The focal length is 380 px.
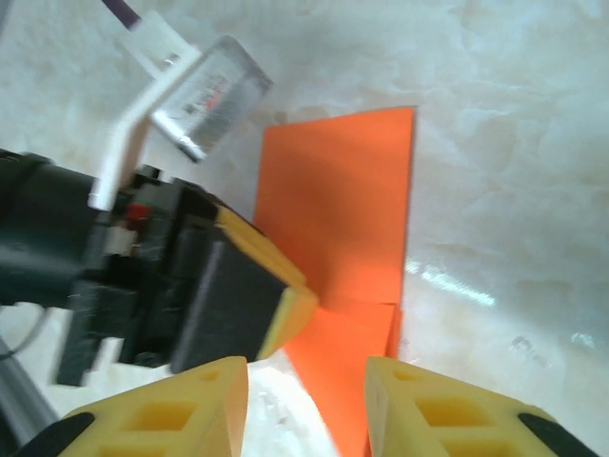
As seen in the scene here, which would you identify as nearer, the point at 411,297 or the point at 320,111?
the point at 411,297

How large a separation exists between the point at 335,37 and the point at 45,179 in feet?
0.560

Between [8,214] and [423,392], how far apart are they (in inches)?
5.43

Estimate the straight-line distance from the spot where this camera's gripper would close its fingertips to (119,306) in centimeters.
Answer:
7.2

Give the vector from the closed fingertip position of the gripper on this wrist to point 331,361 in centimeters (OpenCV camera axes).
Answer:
(1.3, 3.1, 9.9)

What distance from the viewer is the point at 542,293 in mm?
153

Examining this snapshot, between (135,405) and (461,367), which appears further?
(461,367)

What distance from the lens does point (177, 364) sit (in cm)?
14.3

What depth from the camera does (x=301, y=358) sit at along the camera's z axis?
201 millimetres

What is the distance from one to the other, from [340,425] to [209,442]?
0.142 m

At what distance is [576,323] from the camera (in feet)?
0.478

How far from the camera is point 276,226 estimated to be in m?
0.221

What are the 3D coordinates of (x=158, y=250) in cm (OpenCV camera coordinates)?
(-5.2, 0.7, 13.4)

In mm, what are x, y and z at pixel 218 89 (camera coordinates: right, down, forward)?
(-29, -48, 126)

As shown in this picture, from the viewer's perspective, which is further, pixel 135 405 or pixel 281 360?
pixel 281 360

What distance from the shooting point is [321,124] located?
8.52 inches

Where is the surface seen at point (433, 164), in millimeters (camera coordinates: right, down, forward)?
(63, -33, 182)

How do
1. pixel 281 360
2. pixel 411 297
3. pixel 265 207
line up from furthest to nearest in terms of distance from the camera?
pixel 265 207
pixel 281 360
pixel 411 297

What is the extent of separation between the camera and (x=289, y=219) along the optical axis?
217 millimetres

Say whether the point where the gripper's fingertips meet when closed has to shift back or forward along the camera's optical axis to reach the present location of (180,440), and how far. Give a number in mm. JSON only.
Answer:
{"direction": "back", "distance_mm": 37}

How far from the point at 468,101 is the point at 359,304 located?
11.2 centimetres

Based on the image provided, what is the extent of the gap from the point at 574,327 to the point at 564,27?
0.424 ft

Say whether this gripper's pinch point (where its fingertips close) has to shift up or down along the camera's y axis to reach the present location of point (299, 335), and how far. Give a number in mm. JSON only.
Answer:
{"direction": "down", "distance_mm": 21}

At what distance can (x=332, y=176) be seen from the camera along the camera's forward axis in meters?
0.208

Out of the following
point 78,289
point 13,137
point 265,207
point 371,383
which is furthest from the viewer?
point 13,137

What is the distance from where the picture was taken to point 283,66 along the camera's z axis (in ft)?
0.776

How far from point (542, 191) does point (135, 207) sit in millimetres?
168
